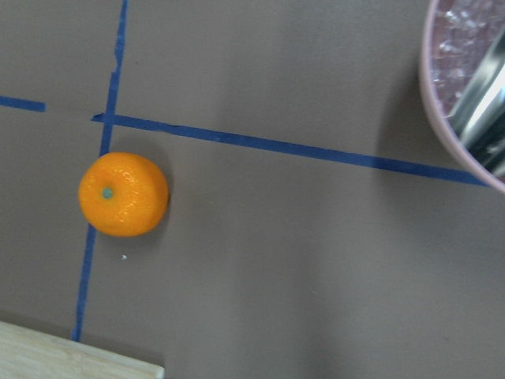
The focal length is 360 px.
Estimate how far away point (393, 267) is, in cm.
32.0
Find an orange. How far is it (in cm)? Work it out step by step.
Position in the image: (123, 189)
Endpoints: (81, 181), (165, 209)
Span in the image = √((165 − 81)² + (209 − 181)²) = 89 px
Physical span ≈ 7.4 cm
Distance from the camera = focal length × physical span / span in the image = 360 × 7.4 / 89 = 29.9 cm
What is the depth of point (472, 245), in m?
0.308
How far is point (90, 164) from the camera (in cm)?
36.6
